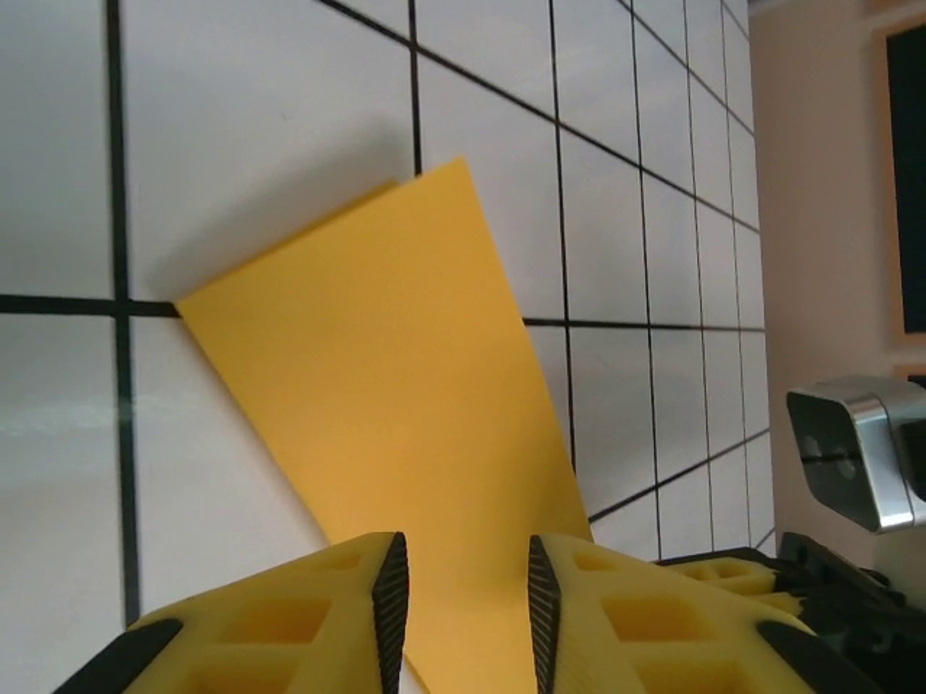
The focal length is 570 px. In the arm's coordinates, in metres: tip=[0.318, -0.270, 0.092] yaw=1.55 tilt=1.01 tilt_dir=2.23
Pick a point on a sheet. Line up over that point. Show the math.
Sheet: pixel (391, 391)
Going straight down, the gripper lands at: (217, 505)
Error right in the image ≈ 0.048 m
Error up in the image ≈ 0.030 m
Image right, in the arm's axes = (cos(yaw), sin(yaw)) = (cos(1.55), sin(1.55)) = (0.021, 1.000)
Image up, in the arm's axes = (-sin(yaw), cos(yaw)) = (-1.000, 0.021)
Move = error right × image right + error up × image up = 0.048 × (0.021, 1.000) + 0.030 × (-1.000, 0.021) = (-0.029, 0.049) m
Target = tip + move = (0.318, -0.270) + (-0.029, 0.049) = (0.289, -0.221) m
Length of the move = √((-0.029)² + 0.049²) = 0.057 m
Lined up before the move (within 0.02 m)? 0.057 ≥ 0.02, so no
